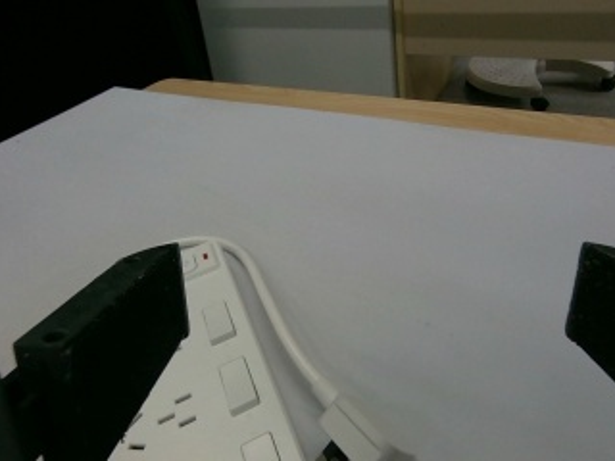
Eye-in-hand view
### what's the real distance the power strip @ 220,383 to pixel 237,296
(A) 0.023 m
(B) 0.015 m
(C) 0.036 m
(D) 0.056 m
(D) 0.056 m

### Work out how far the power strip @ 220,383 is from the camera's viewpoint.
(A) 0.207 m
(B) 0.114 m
(A) 0.207 m

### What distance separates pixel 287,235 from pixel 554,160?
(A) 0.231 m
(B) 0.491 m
(A) 0.231 m

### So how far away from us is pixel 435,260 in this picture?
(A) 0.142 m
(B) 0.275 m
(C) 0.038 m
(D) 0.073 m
(B) 0.275 m

